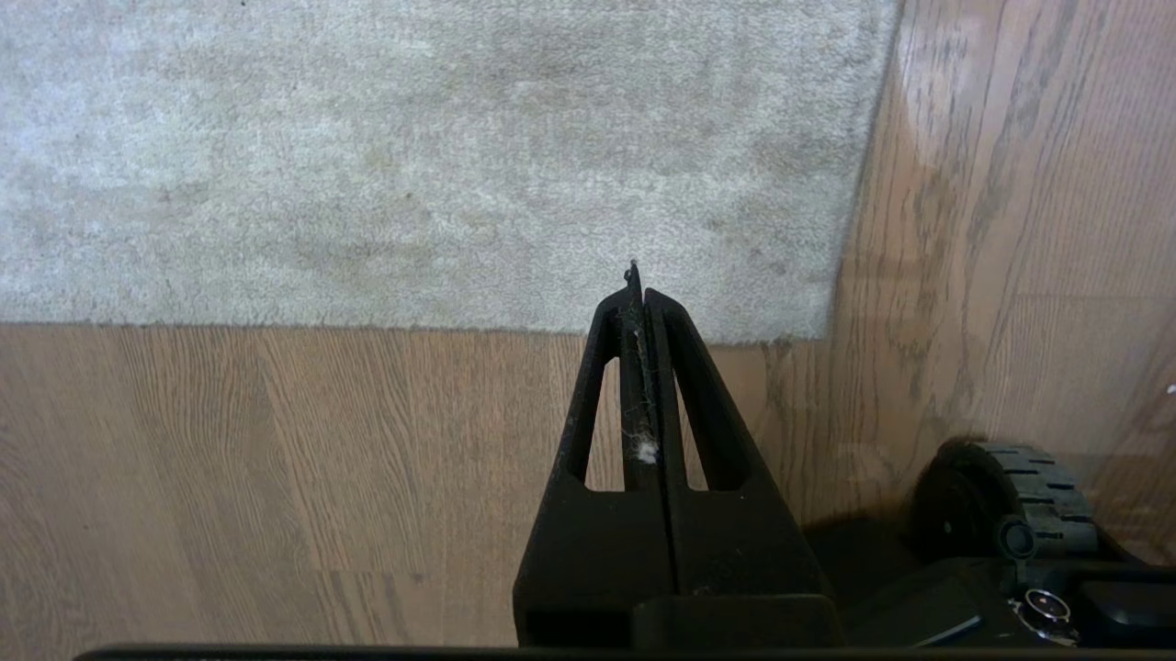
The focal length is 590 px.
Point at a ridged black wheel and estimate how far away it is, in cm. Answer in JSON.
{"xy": [989, 480], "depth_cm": 46.3}
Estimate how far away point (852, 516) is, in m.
0.576
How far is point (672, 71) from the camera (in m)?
0.407
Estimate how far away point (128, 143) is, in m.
0.439
